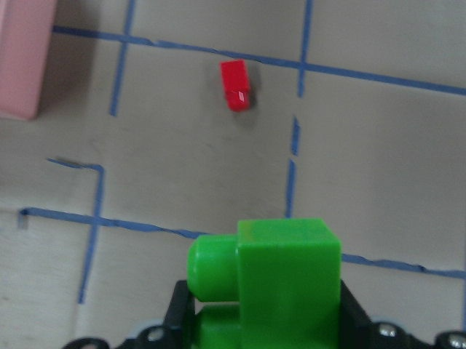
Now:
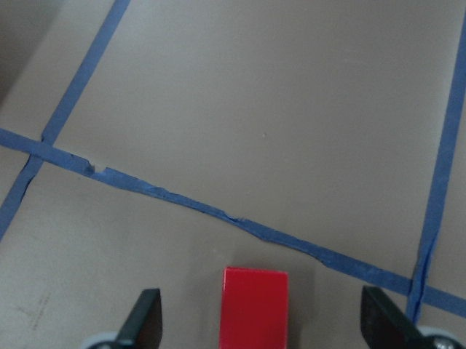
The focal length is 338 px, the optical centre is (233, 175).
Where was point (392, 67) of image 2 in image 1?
out of view
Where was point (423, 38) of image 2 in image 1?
out of view
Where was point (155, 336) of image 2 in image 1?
on the gripper
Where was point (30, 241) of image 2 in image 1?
[135, 80]
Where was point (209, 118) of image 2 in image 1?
[200, 10]
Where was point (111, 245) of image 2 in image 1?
[170, 75]
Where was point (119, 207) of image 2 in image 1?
[170, 58]
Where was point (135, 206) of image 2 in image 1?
[177, 57]
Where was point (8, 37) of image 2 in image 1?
out of view
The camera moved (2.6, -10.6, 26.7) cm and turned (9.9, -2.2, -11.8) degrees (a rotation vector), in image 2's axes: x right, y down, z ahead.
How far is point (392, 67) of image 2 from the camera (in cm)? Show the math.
Match in image 1: out of view, so can't triangulate
Depth by eye: about 22.6 cm
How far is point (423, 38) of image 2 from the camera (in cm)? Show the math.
Match in image 1: out of view, so can't triangulate
Depth by eye: about 23.2 cm
